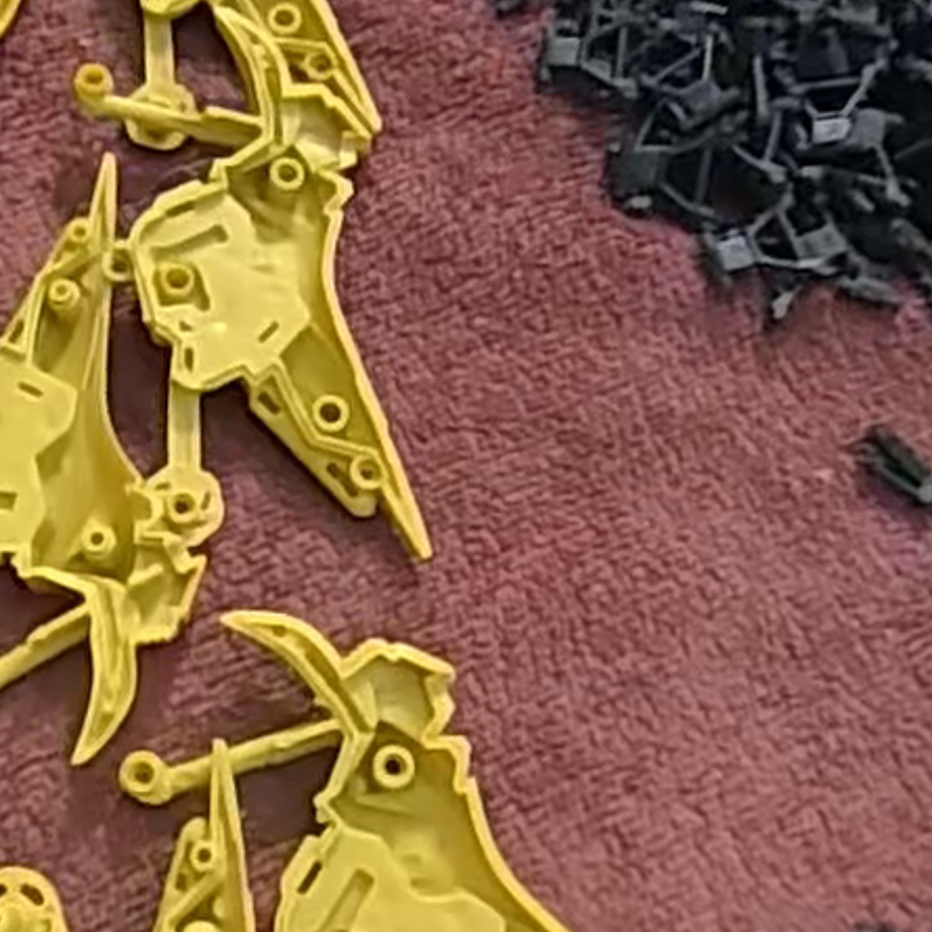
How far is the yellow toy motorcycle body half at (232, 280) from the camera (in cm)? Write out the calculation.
Endpoints: (249, 16), (410, 550)
True size ≈ 10.3 cm
Apparent size = √((410 − 249)² + (550 − 16)²) = 558 px
Focal length ≈ 1410 px
Distance = focal length × true size ÷ apparent size = 1410 × 10.3 ÷ 558 = 26.0 cm
